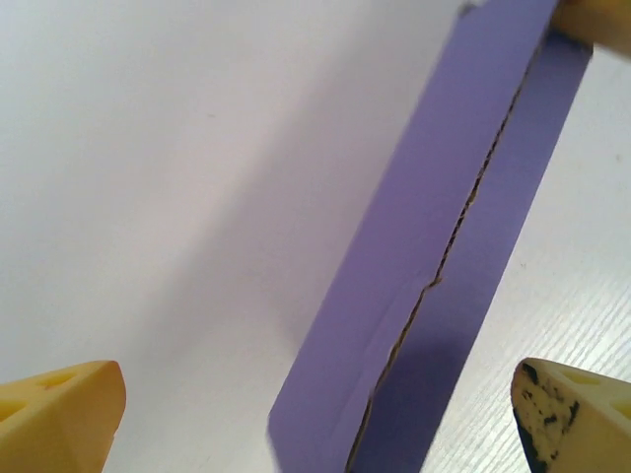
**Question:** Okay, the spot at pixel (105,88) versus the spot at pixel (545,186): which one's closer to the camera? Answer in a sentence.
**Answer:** Measured from the camera, the closer of the spot at pixel (105,88) and the spot at pixel (545,186) is the spot at pixel (545,186).

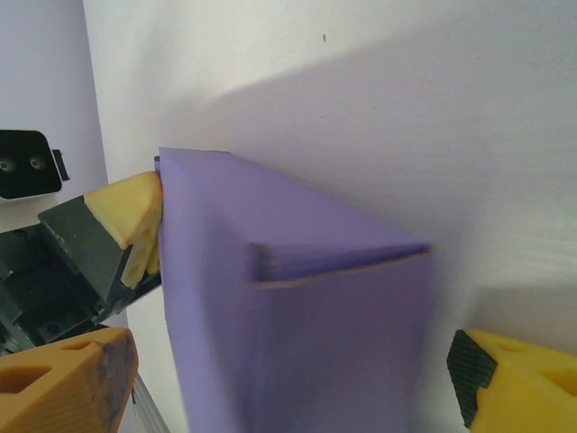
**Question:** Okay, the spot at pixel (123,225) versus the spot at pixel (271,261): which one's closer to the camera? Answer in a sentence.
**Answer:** Measured from the camera, the closer of the spot at pixel (123,225) and the spot at pixel (271,261) is the spot at pixel (271,261).

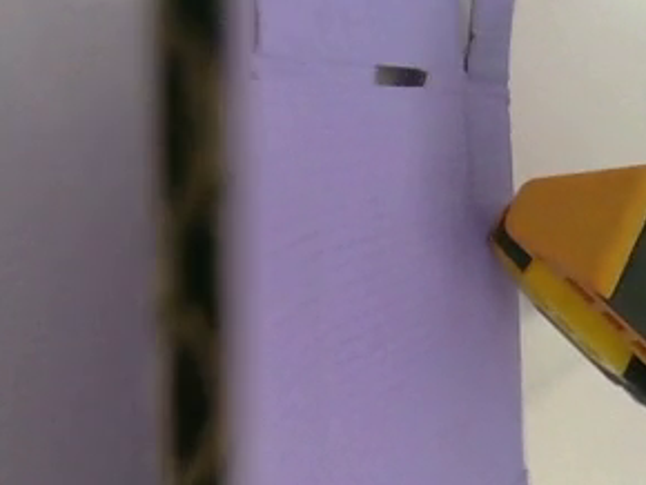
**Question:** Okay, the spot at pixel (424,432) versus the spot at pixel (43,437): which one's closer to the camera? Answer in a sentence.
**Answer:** Measured from the camera, the closer of the spot at pixel (424,432) and the spot at pixel (43,437) is the spot at pixel (43,437).

